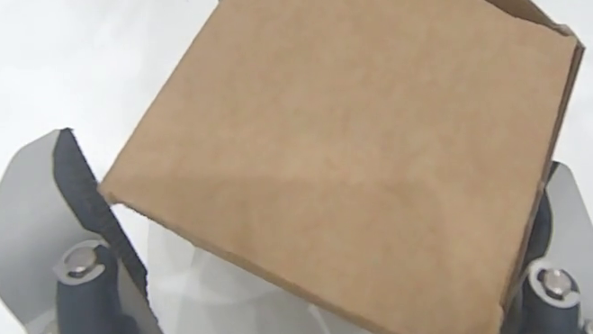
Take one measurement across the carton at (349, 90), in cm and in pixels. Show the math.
Physical size ≈ 8.7 cm
Opposite edges: (207, 20), (544, 187)
Apparent size = √((544 - 207)² + (187 - 20)²) = 376 px
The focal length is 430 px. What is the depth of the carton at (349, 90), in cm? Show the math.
Distance from the camera = focal length × physical size / apparent size = 430 × 8.7 / 376 = 9.9 cm
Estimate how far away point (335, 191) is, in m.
0.089
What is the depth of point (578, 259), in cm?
8.9
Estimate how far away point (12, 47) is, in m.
0.184
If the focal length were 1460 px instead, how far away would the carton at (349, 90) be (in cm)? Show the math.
Distance from the camera = focal length × physical size / apparent size = 1460 × 8.7 / 376 = 33.8 cm
